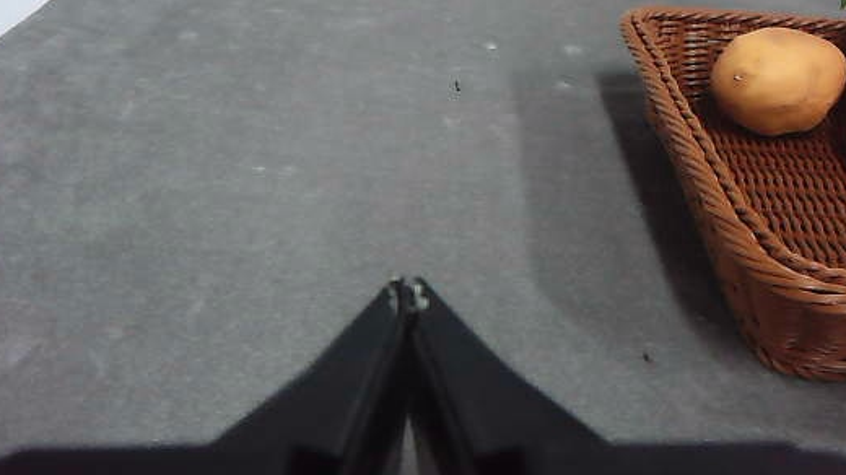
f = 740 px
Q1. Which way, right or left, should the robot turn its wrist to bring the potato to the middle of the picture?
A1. right

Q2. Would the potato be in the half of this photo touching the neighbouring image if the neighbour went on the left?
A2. no

